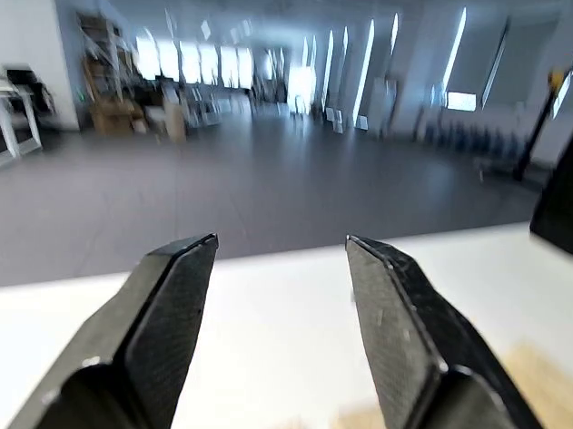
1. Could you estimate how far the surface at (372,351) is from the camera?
7.5 centimeters.
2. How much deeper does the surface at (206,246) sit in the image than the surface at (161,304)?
3.1 centimeters.
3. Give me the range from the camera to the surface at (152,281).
6.4 centimeters.
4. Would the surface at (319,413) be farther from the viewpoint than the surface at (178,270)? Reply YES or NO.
YES.
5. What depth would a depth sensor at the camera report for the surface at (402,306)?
5.9 centimeters.
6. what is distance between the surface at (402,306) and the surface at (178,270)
5.4 centimeters.
